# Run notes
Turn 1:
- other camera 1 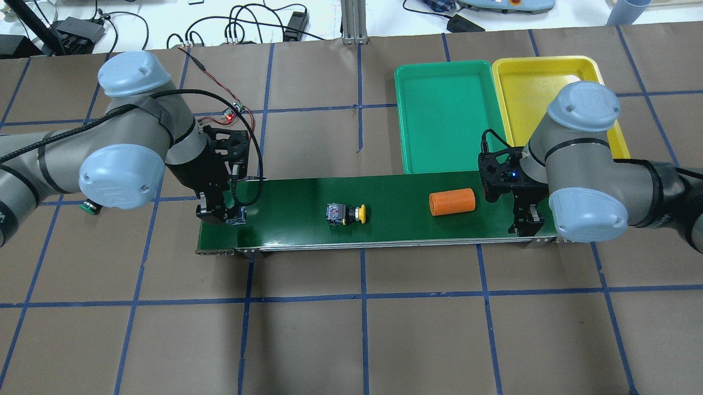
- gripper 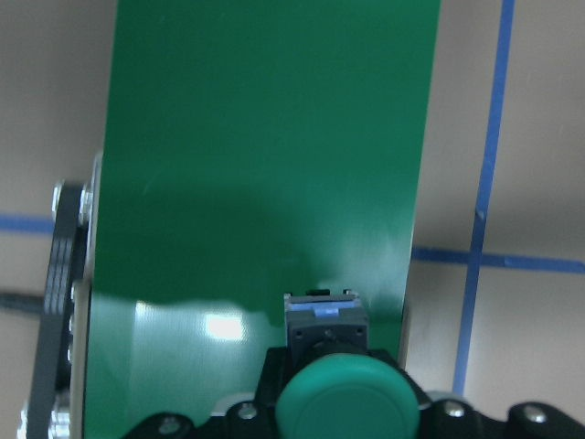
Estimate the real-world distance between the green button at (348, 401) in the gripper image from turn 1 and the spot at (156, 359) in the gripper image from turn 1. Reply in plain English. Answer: They're about 11.7 cm apart.
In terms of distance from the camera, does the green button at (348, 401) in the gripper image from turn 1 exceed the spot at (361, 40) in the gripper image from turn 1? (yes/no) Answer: No.
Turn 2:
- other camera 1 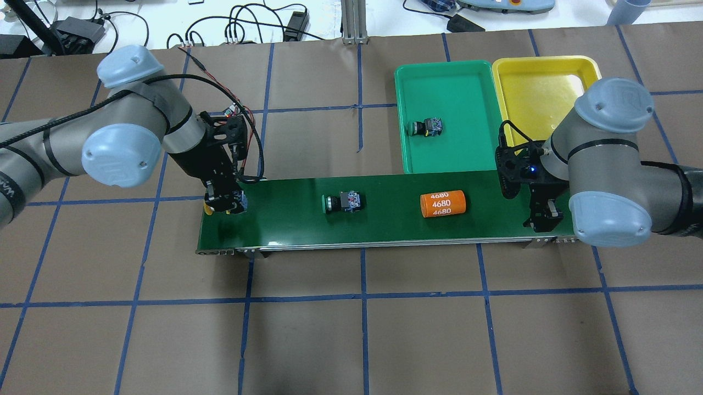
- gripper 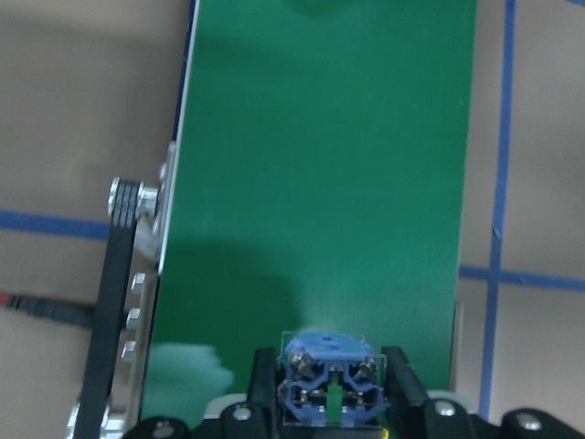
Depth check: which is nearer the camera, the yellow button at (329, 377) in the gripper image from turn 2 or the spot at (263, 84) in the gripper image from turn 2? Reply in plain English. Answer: The yellow button at (329, 377) in the gripper image from turn 2 is closer to the camera.
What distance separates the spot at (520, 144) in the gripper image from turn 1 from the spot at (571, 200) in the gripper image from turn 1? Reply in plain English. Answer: 6.3 cm
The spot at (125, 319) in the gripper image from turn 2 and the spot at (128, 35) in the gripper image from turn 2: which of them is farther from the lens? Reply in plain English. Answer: The spot at (128, 35) in the gripper image from turn 2, by depth.
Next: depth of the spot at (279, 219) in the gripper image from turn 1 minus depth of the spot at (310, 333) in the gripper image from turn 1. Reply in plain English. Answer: Depth difference is 5.8 cm.
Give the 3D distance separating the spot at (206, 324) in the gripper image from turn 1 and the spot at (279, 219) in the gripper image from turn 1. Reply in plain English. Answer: Around 6.0 cm, point to point.
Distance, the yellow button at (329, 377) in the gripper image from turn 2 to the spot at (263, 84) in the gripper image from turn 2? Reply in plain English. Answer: I'd say 13.3 cm.
